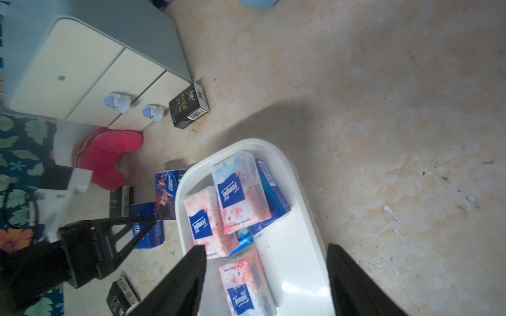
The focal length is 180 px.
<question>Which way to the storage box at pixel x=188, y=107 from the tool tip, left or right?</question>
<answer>left</answer>
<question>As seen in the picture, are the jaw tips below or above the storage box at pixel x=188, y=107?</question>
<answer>below</answer>
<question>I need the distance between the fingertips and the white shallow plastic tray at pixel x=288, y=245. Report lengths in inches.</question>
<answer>5.8 inches</answer>
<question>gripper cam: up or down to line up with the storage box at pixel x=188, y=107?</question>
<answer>up</answer>
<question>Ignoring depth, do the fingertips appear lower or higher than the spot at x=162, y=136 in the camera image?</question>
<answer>lower</answer>
